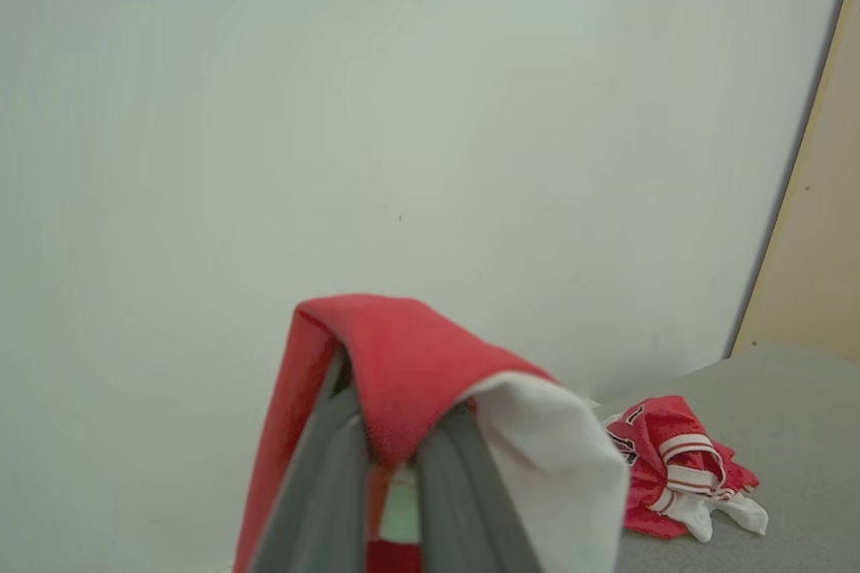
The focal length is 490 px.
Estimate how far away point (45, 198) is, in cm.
47.3
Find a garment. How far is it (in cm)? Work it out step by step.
Location: (689, 483)
Edges: (672, 396), (699, 539)
Apparent span = sqrt((699 - 672)^2 + (539 - 396)^2) = 146 px
True span ≈ 14.8 cm
Depth = focal length * true span / apparent span = 490 * 14.8 / 146 = 49.7 cm
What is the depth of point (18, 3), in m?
0.42
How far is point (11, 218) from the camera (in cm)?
46.2
